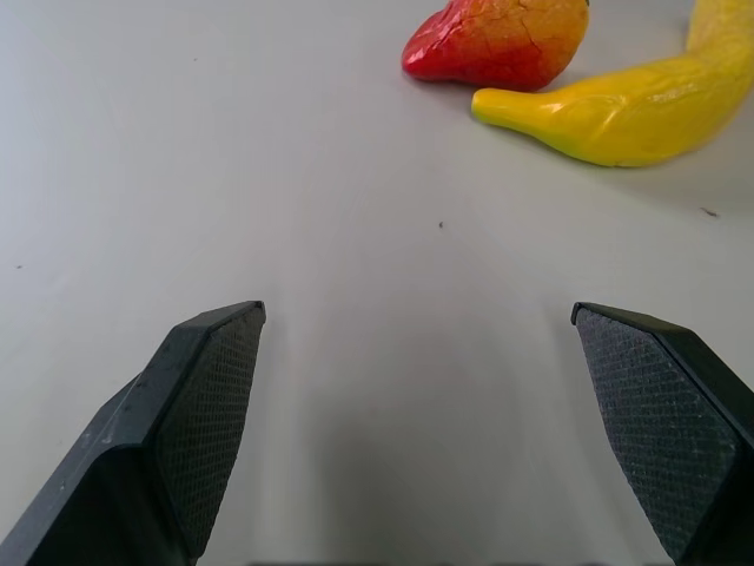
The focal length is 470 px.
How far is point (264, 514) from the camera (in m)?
0.091
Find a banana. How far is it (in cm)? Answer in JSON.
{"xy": [624, 107], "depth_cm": 15.0}
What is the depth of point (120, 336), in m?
0.115
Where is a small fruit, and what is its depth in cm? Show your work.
Pixel: (502, 41)
Edges: (405, 45), (579, 45)
Size in the image = 579 - 405 = 174 px
Actual size ≈ 6.5 cm
Distance from the camera = focal length · actual size / size in the image = 470 · 6.5 / 174 = 17.6 cm
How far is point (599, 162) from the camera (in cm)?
16.1
